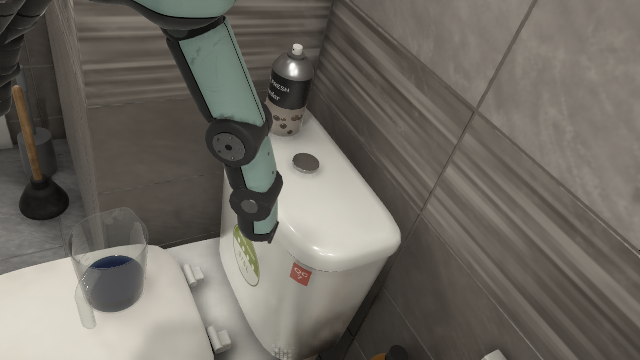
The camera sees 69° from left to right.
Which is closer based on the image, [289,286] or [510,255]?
[510,255]

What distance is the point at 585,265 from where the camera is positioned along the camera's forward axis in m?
0.521

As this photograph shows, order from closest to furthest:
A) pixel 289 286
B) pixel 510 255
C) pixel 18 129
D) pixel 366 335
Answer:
pixel 510 255 → pixel 289 286 → pixel 366 335 → pixel 18 129

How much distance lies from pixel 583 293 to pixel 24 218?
4.809 feet

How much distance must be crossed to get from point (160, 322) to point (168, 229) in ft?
0.912

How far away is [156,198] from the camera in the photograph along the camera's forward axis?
0.966 meters

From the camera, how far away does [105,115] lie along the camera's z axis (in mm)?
780

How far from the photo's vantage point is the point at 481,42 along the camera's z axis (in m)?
0.585

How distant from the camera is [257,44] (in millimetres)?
829

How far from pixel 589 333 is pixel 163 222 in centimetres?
82.3

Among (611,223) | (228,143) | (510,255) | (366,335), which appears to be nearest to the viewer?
(228,143)

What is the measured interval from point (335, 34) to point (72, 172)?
1.142 metres

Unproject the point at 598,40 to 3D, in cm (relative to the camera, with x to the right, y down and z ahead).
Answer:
(27.9, -14.0, 46.5)

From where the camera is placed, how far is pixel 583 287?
0.527 metres

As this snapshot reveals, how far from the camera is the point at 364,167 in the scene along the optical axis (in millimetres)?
854

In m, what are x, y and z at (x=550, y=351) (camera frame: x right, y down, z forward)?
(0.288, 0.214, 0.581)

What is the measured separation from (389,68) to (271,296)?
0.412 metres

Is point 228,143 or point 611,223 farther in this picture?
point 611,223

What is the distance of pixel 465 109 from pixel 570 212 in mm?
188

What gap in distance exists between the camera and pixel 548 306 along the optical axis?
0.572 metres

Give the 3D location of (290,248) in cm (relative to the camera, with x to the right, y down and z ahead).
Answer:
(-4.0, 9.4, 63.6)

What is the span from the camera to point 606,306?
0.508m

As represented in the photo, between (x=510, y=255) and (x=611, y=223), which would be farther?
(x=510, y=255)
